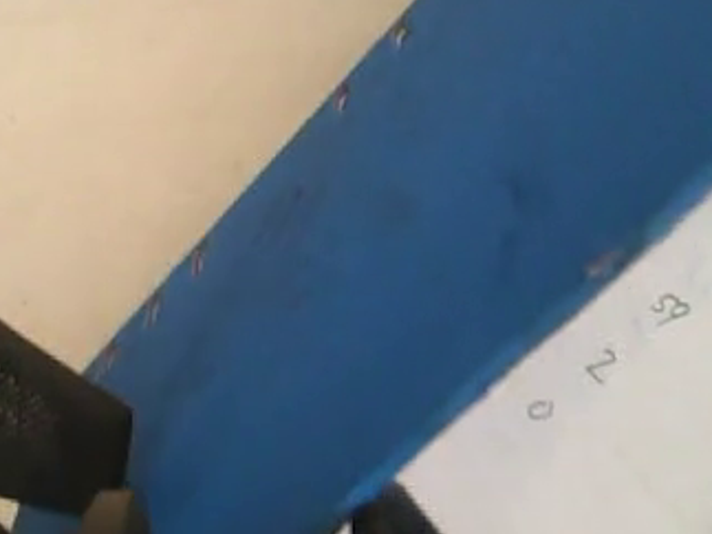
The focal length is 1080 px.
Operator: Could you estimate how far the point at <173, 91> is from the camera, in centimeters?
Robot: 33.7 cm
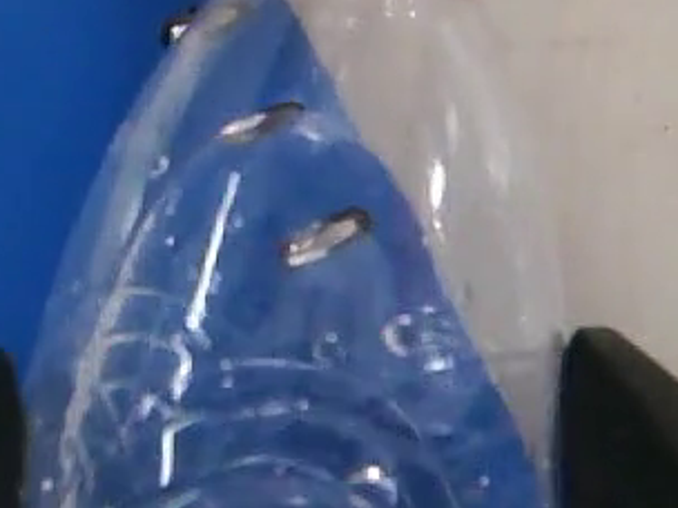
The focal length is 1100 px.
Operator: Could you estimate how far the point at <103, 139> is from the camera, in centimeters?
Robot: 15.2 cm
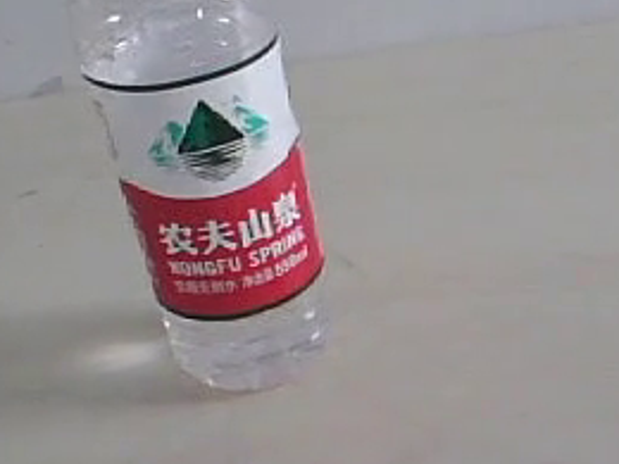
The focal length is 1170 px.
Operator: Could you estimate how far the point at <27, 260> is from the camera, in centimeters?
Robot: 55.0 cm
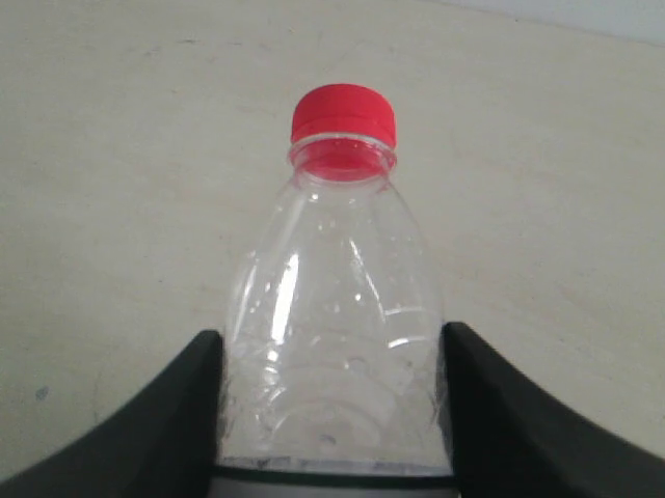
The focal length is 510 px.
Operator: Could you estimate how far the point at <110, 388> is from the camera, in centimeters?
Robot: 20.4 cm
